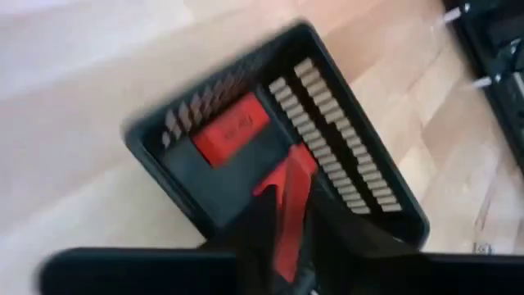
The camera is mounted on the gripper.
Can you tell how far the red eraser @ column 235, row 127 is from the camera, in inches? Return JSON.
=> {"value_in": 6.4}
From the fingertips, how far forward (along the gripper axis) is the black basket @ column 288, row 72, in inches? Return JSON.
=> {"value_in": 3.0}
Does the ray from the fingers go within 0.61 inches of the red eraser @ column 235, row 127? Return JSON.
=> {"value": false}
